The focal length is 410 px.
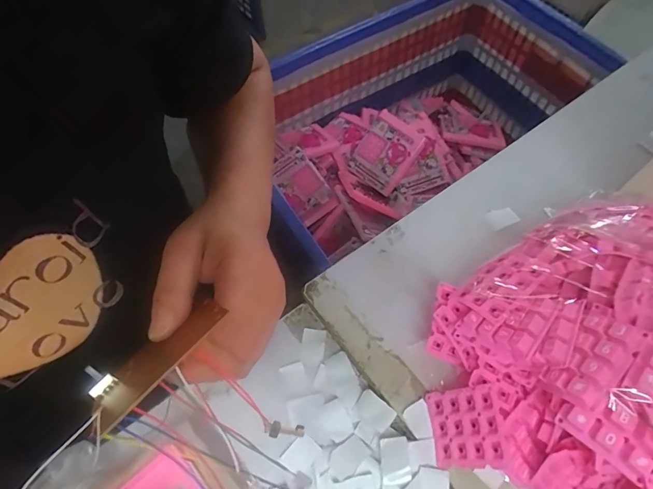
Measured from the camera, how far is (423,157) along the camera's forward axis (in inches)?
37.36

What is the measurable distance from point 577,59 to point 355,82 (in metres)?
0.503

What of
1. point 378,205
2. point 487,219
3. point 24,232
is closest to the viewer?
point 24,232

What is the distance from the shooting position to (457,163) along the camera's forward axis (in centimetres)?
105.4

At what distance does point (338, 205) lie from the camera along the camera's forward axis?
0.915 m

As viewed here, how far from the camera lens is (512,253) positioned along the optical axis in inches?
12.27

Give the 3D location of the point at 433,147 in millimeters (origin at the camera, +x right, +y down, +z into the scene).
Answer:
(251, -228, 959)

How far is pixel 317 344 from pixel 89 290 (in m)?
0.180

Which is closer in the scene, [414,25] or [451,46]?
[414,25]

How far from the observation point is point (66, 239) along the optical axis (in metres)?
0.236

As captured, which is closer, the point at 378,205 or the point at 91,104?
the point at 91,104

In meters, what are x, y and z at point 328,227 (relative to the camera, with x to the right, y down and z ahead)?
(0.005, -0.038, 0.923)

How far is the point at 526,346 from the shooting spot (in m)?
0.264

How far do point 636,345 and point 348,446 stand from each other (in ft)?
0.666

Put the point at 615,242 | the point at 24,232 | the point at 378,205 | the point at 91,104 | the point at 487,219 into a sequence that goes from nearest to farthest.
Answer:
1. the point at 24,232
2. the point at 91,104
3. the point at 615,242
4. the point at 487,219
5. the point at 378,205

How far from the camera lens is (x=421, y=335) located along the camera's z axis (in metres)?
0.339

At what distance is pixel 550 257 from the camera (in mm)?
297

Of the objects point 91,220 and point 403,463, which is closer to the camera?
point 91,220

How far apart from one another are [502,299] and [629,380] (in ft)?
0.274

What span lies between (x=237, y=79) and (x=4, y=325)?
240 millimetres

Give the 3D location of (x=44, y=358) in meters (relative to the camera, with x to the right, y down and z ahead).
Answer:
(-0.179, 0.073, 0.259)

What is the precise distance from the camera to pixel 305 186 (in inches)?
36.69
